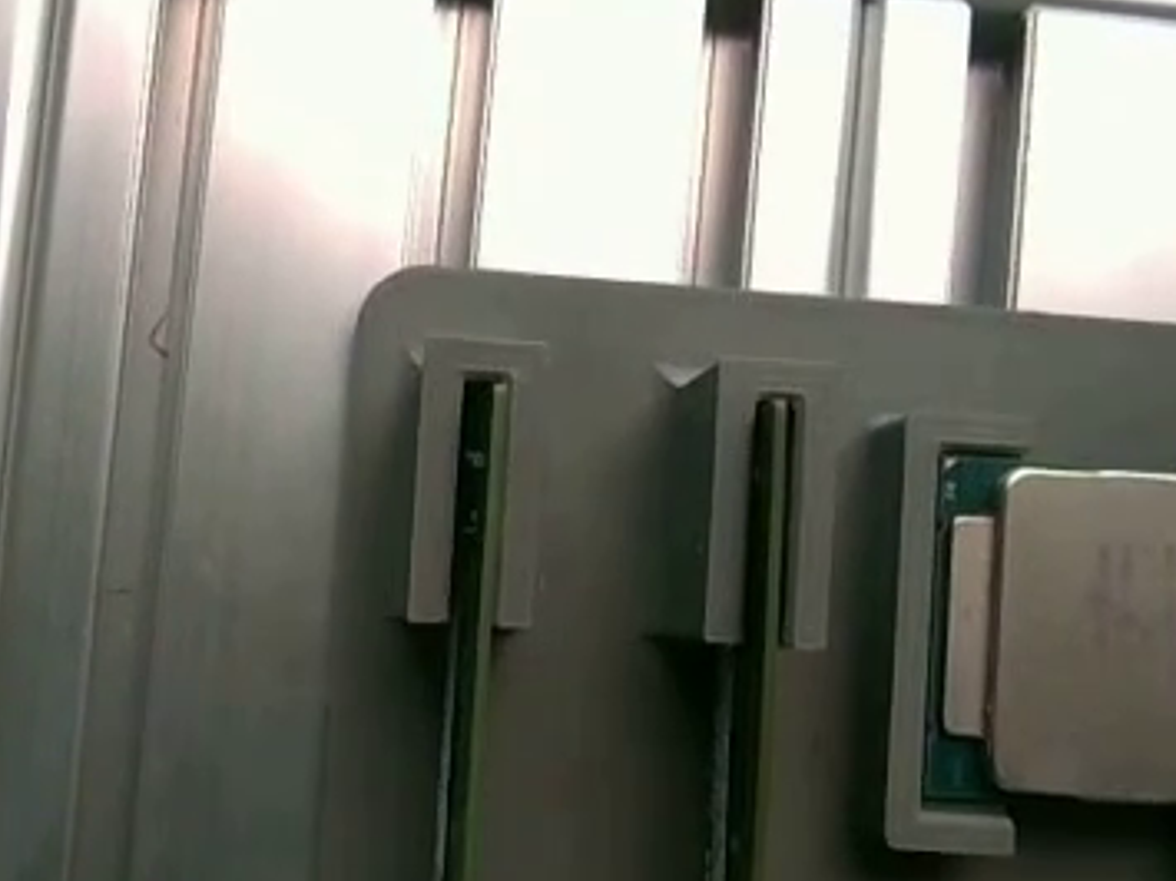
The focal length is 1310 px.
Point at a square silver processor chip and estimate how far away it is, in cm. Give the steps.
Position in the image: (1134, 621)
Edges: (1127, 799), (1143, 475)
Apparent size = √((1143 − 1127)² + (799 − 475)²) = 324 px
True size ≈ 4.2 cm
Distance from the camera = focal length × true size / apparent size = 1310 × 4.2 / 324 = 17.0 cm
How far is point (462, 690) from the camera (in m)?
0.161
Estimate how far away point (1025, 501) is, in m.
0.169
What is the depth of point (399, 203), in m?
0.190
